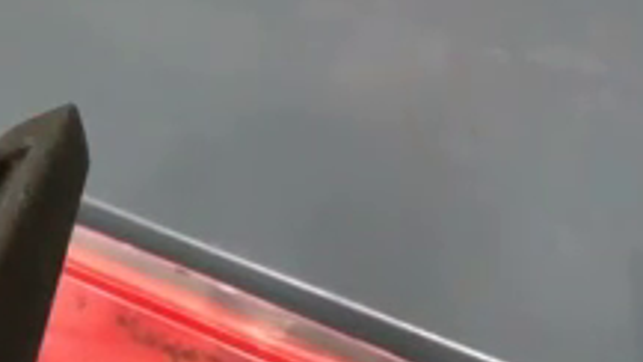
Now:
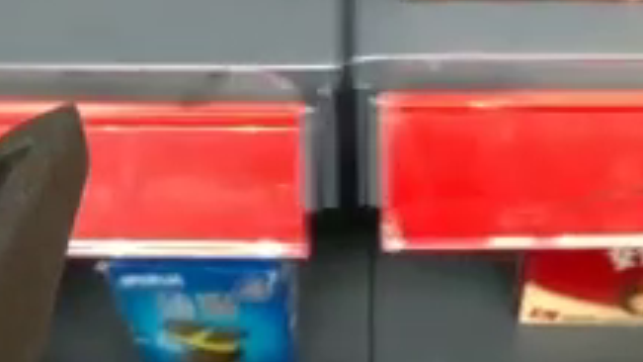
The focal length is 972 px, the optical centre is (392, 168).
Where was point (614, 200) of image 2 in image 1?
out of view
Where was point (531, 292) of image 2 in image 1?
out of view
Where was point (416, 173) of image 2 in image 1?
out of view
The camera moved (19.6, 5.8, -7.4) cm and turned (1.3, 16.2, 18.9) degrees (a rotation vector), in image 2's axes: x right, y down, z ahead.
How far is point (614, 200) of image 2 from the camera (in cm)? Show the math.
Same point in image 1: out of view, so can't triangulate
Depth by eye ≈ 24.2 cm
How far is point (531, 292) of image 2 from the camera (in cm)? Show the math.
Same point in image 1: out of view, so can't triangulate
Depth by eye ≈ 62.1 cm
